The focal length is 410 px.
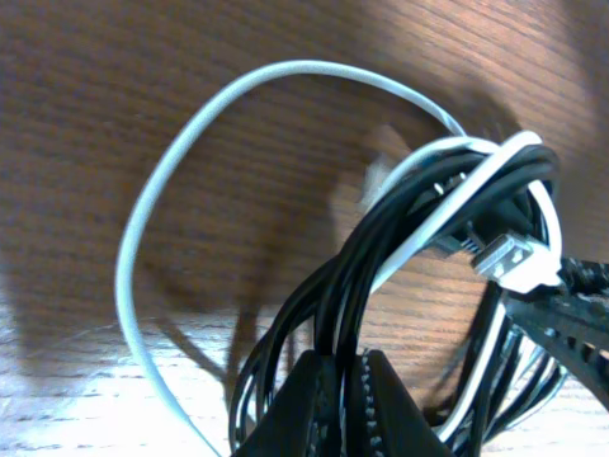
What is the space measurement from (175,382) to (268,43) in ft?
0.285

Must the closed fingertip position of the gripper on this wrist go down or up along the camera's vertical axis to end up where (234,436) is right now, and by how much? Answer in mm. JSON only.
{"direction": "down", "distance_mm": 21}

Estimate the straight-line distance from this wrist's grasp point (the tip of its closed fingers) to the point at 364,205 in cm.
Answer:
4.7

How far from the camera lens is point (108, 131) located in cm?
9.2

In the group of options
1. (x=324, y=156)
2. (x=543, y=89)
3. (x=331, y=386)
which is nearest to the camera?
(x=331, y=386)

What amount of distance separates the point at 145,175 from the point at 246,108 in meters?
0.028

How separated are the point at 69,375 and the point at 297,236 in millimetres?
62

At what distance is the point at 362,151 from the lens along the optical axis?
0.368ft

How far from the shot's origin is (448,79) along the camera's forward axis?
0.383ft

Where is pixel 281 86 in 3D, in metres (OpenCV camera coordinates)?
(-0.005, -0.035, 0.102)

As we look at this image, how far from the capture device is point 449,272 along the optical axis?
131 millimetres

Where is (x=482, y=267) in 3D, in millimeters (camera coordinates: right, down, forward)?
(50, 11, 111)

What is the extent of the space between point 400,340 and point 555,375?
0.072 metres

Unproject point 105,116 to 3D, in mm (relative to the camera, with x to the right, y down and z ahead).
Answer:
(-42, -24, 91)

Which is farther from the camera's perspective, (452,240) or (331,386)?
(452,240)

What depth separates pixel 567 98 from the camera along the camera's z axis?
13.4cm

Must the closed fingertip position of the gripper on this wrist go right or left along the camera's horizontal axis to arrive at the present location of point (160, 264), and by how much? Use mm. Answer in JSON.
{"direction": "left", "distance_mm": 42}

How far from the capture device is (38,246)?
0.092 m

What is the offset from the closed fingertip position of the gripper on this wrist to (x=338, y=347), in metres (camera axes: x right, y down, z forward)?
(0.000, -0.005, 0.004)

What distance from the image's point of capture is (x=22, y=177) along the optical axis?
0.088 m

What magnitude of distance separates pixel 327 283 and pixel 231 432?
4.8cm

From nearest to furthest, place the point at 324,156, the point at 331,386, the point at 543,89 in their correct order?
1. the point at 331,386
2. the point at 324,156
3. the point at 543,89

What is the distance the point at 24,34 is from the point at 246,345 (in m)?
0.083

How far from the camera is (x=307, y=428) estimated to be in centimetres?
6.2

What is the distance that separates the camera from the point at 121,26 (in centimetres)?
8.9

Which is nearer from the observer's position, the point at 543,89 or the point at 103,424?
the point at 103,424

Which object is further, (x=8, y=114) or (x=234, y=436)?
(x=234, y=436)
